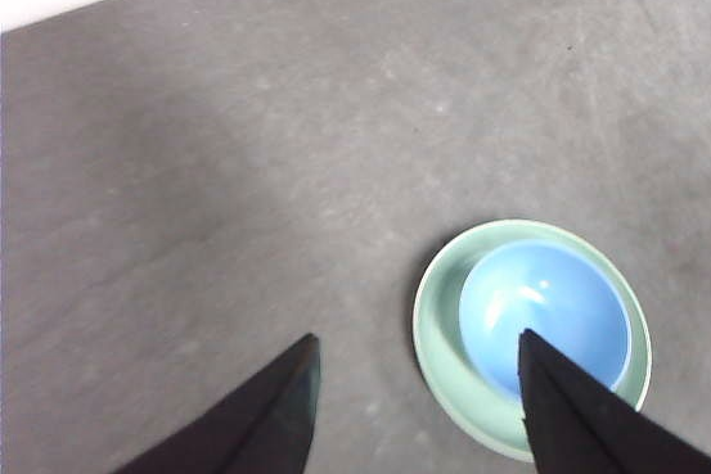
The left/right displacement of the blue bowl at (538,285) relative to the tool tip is 101 millimeters to the right.
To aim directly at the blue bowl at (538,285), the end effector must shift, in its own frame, down.
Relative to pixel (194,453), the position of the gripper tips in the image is higher.
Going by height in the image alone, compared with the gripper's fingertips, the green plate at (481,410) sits lower.
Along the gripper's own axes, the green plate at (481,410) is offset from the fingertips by 46 millimeters to the right, 238 millimeters down and 270 millimeters forward.
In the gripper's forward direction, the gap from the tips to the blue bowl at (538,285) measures 347 millimeters.
